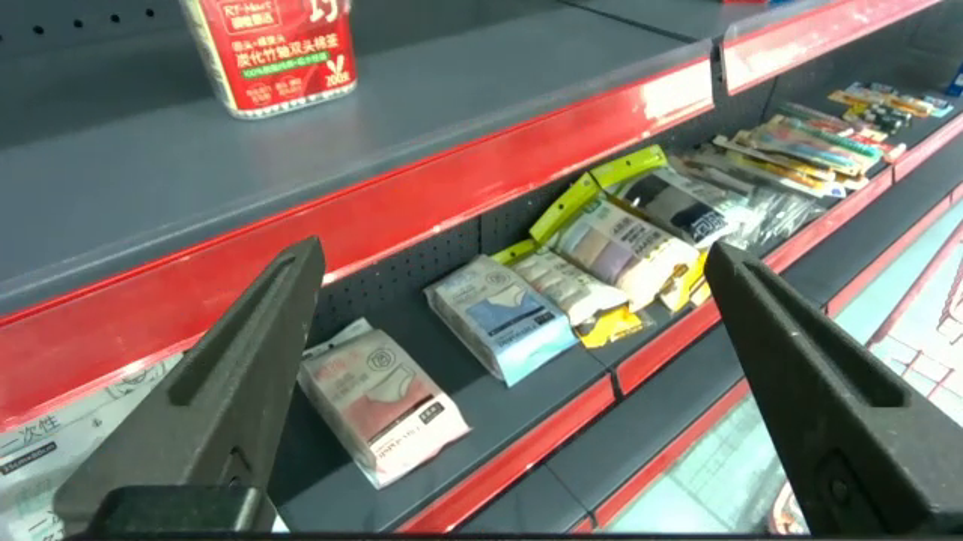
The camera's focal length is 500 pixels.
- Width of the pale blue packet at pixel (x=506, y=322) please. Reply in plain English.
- 5.0 inches or so.
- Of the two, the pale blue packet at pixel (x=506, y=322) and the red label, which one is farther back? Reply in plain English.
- The pale blue packet is further away.
